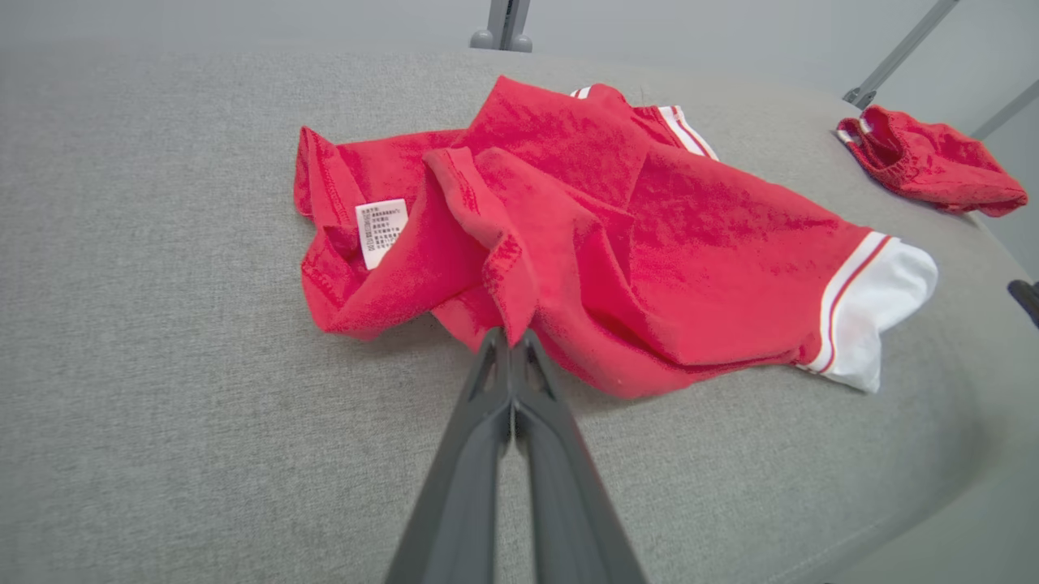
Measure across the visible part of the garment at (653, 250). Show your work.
Physical size ≈ 40.5 cm
Edge pixels: (297, 170), (915, 309)
Size in the image = √((915 - 297)² + (309 - 170)²) = 633 px
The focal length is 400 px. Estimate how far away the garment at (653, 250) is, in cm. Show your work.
Depth = focal length × physical size / size in the image = 400 × 40.5 / 633 = 25.6 cm
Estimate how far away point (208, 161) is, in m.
0.242
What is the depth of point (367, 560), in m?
0.159
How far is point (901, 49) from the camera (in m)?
0.913
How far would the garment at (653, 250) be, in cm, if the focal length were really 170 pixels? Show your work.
Depth = focal length × physical size / size in the image = 170 × 40.5 / 633 = 10.9 cm
